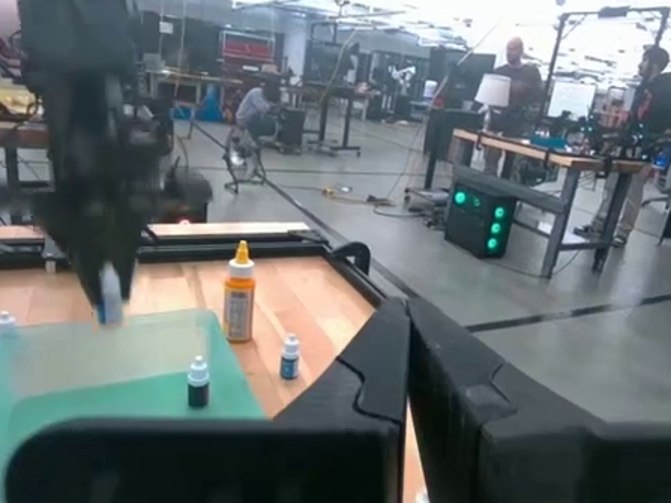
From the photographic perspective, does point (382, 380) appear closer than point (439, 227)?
Yes

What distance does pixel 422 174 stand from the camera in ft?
16.070

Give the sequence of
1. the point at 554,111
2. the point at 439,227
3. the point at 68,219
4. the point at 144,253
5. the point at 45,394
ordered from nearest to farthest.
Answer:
the point at 68,219
the point at 45,394
the point at 144,253
the point at 554,111
the point at 439,227

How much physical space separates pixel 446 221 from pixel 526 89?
1096 millimetres

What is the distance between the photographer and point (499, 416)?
0.191ft

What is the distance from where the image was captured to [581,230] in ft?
12.050

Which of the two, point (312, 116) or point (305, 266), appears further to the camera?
point (312, 116)

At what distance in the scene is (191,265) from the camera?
0.778 metres

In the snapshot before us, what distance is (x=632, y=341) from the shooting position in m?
2.528

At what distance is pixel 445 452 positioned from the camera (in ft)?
0.235

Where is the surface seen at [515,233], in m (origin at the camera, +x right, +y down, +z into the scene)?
(1.531, -0.154, 4.063)

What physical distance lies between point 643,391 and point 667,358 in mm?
435

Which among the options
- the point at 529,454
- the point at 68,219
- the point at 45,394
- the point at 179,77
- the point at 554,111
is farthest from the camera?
the point at 179,77

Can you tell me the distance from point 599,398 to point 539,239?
7.211 feet

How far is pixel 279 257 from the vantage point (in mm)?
848

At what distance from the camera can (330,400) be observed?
6.3 centimetres

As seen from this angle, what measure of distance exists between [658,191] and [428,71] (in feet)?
9.078

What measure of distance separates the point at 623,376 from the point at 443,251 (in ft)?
5.255

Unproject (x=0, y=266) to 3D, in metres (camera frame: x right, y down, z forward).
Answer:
(-0.460, 0.020, 0.684)

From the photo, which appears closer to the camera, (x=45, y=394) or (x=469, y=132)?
(x=45, y=394)

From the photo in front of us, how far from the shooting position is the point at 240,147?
4695 mm

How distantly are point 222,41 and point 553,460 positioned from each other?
5347mm

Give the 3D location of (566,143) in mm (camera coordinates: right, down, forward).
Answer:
(1593, -745, 3260)
